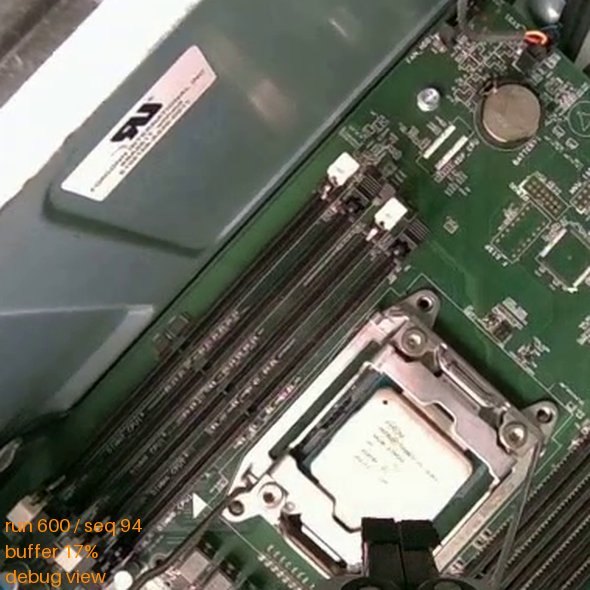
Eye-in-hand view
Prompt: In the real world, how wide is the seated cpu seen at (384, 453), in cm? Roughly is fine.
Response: 4 centimetres

